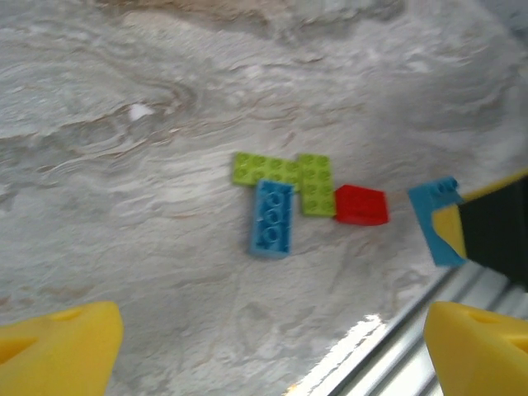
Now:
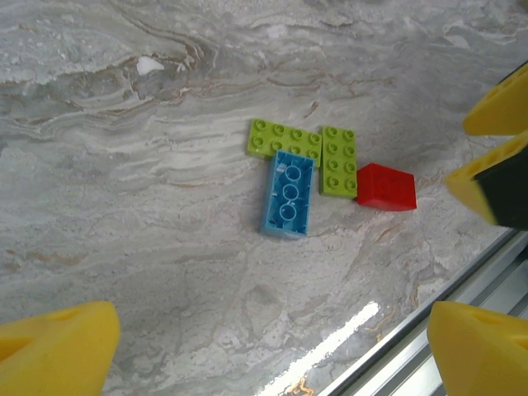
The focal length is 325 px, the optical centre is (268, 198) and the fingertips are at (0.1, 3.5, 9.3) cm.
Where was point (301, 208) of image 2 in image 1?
[284, 230]
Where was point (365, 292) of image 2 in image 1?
[348, 302]
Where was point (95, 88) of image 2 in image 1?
[93, 136]
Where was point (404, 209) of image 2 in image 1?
[379, 224]
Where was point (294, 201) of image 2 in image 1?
[277, 224]
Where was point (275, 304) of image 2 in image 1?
[267, 318]
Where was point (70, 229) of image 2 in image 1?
[77, 264]
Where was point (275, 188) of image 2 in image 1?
[259, 214]
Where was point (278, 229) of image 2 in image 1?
[265, 250]
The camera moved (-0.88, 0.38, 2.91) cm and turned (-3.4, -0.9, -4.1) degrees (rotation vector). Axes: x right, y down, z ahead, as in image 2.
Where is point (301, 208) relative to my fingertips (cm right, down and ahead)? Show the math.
Same point in image 1: (284, 230)
Lens distortion: small
Without the rotation = (284, 230) rotated by (3.4, 0.9, 4.1) degrees = (287, 212)
Shift in x = 287 - 301 = -14 px
Pixels from centre = 287 - 268 = 19 px
Depth = (focal length · move right - pixels from centre · move ahead) / shift = (325 · (-0.88) - 19 · 2.91) / (-14) = (-286 - 55.29) / (-14) = -341.29 / (-14) = 24.4 cm
Right of the camera = (x - centre x) · depth / focal length = (301 - 268) · 24.4 / 325 = 2.5 cm
Down from the camera = (y - centre y) · depth / focal length = (208 - 198) · 24.4 / 325 = 0.8 cm
From the fingertips = (right, down, depth) - fingertips = (2.5, 0.8, 24.4) - (0.1, 3.5, 9.3) = (2.4, -2.7, 15.1) cm
Between the fingers? no
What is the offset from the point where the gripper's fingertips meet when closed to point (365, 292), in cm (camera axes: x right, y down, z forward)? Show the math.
Same point in image 1: (348, 302)
Lens distortion: small
Without the rotation = (348, 302) rotated by (3.4, 0.9, 4.1) degrees = (345, 287)
Shift in x = 345 - 365 = -20 px
Pixels from centre = 345 - 268 = 77 px
Depth = (focal length · move right - pixels from centre · move ahead) / shift = (325 · (-0.88) - 77 · 2.91) / (-20) = (-286 - 224.07) / (-20) = -510.07 / (-20) = 25.5 cm
Right of the camera = (x - centre x) · depth / focal length = (365 - 268) · 25.5 / 325 = 7.6 cm
Down from the camera = (y - centre y) · depth / focal length = (292 - 198) · 25.5 / 325 = 7.4 cm
From the fingertips = (right, down, depth) - fingertips = (7.6, 7.4, 25.5) - (0.1, 3.5, 9.3) = (7.5, 3.9, 16.2) cm
Between the fingers? no
